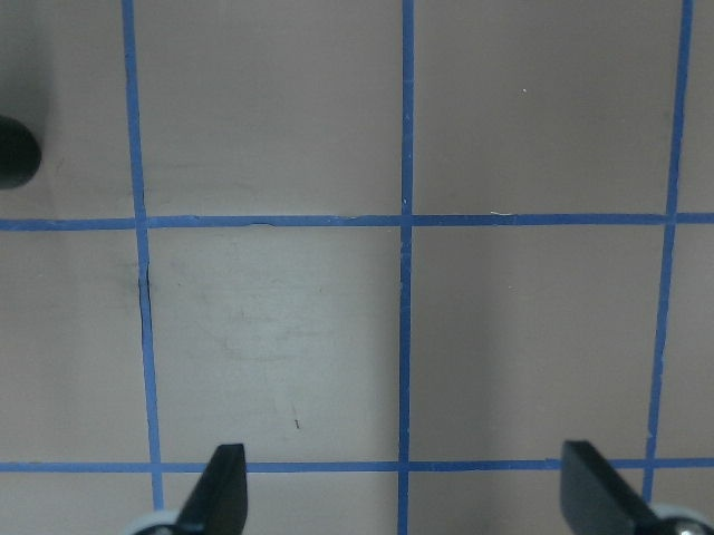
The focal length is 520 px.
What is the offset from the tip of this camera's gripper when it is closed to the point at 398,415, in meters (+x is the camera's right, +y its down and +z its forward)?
(0.023, 0.084, 0.332)

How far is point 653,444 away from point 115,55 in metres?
0.612

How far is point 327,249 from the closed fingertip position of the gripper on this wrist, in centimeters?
32.1

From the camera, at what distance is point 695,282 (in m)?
0.476

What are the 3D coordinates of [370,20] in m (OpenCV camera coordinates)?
(0.008, -0.211, 0.442)

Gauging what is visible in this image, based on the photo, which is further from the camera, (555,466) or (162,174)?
(555,466)

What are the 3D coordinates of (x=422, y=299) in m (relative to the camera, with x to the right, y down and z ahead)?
(0.056, 0.030, 0.477)

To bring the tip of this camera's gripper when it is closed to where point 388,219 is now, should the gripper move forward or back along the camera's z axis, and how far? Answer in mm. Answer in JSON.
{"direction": "forward", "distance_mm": 306}

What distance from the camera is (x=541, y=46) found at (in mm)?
446

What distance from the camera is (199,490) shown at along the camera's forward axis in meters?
0.119

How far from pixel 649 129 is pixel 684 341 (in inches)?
7.87

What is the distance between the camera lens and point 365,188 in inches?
18.22

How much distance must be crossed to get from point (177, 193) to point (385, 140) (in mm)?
191

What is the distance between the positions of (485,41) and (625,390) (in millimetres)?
347

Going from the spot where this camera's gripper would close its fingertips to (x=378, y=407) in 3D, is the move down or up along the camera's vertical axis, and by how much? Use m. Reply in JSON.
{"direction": "down", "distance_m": 0.076}

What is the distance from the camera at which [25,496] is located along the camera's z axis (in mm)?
502

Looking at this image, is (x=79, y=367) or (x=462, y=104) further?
(x=79, y=367)

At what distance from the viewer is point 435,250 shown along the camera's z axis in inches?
18.53

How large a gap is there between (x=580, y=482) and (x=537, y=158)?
37.4 cm

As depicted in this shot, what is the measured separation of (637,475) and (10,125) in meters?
0.656

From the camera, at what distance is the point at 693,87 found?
451 millimetres

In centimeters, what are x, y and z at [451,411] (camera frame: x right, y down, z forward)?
(8.5, 13.9, 49.2)

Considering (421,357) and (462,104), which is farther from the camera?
(421,357)

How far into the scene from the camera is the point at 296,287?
18.70 inches

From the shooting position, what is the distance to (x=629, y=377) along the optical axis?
0.488 metres
